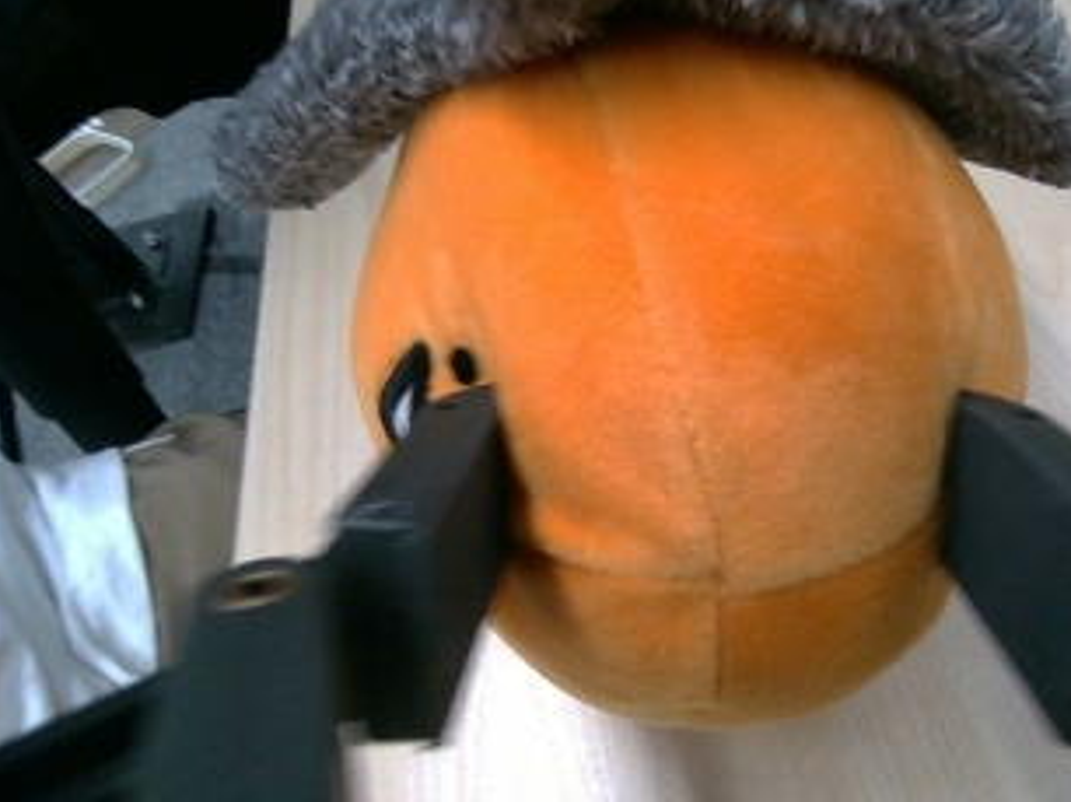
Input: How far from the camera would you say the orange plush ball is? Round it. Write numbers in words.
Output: eight centimetres
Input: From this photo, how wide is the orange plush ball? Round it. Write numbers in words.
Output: eight centimetres
